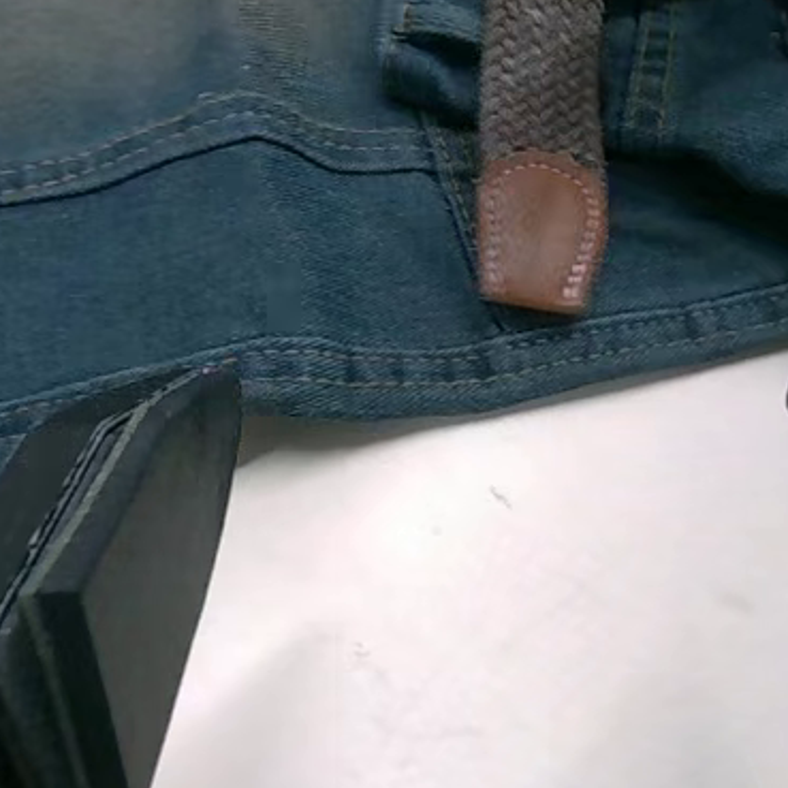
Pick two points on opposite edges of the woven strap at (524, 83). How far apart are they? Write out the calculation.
True span ≈ 2.9 cm
Edges: (481, 83), (599, 83)
Span in the image = 599 - 481 = 118 px
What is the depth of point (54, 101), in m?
0.21
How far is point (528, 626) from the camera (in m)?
0.17
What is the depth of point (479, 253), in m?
0.19
